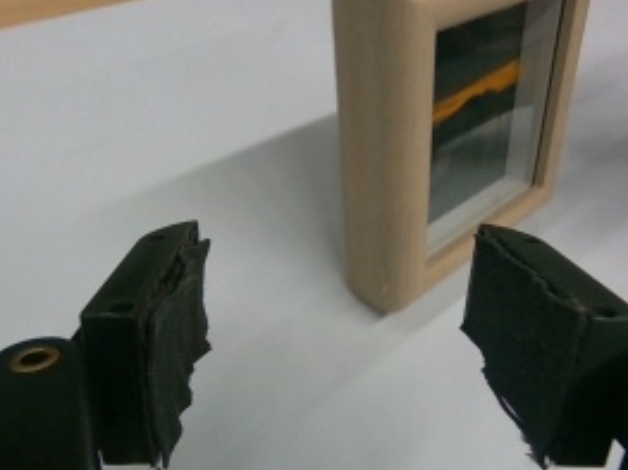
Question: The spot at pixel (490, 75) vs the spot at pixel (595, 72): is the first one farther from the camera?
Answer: no

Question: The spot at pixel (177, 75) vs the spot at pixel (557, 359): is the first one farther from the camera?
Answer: yes

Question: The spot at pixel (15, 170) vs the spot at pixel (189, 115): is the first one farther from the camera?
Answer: no

